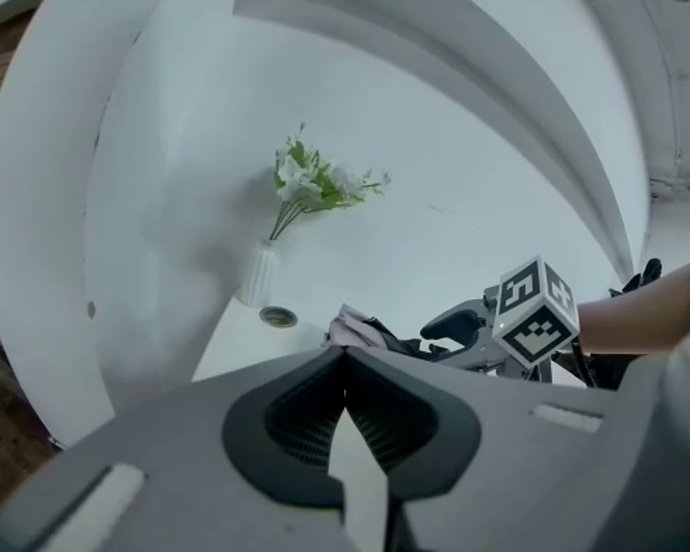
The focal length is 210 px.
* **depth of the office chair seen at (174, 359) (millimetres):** No office chair in view.
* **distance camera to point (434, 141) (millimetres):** 406
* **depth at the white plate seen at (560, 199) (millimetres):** Can't see any white plate.
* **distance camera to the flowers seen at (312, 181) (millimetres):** 252
